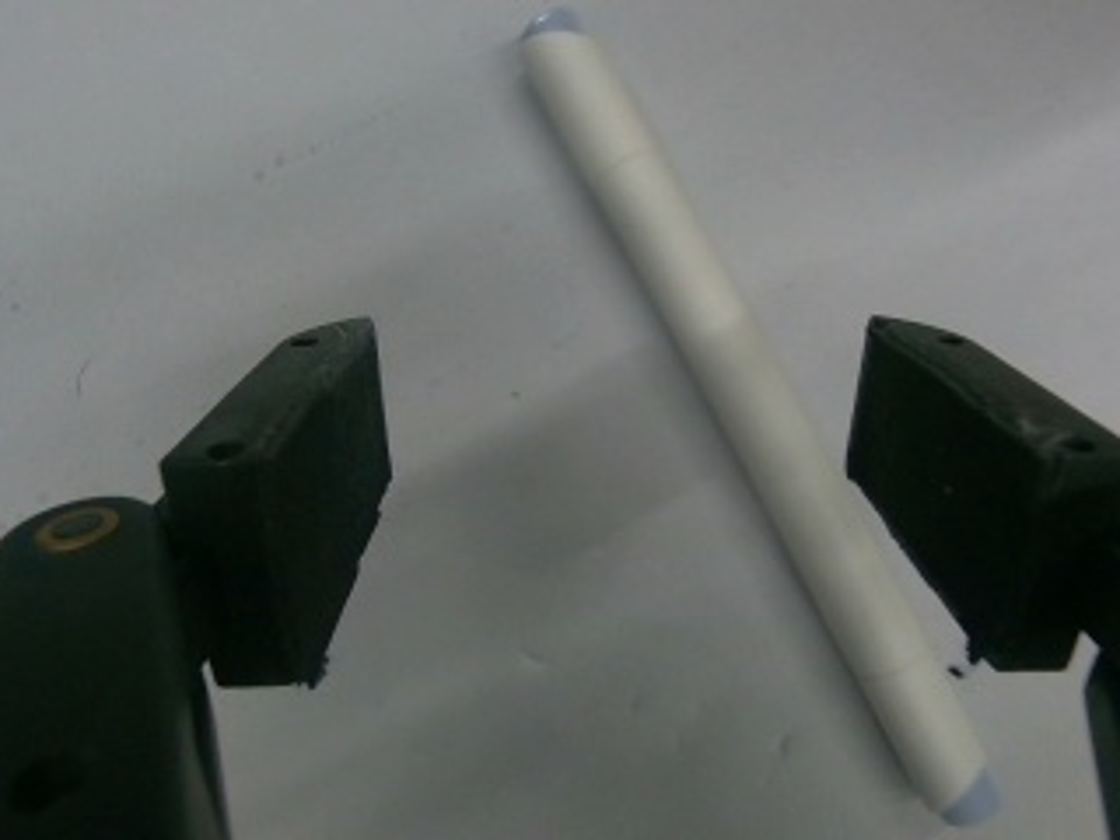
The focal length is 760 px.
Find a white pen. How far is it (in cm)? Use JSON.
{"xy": [750, 411], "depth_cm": 12.2}
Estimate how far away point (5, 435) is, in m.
0.128
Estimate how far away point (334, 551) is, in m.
0.087
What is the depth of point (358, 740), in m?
0.127
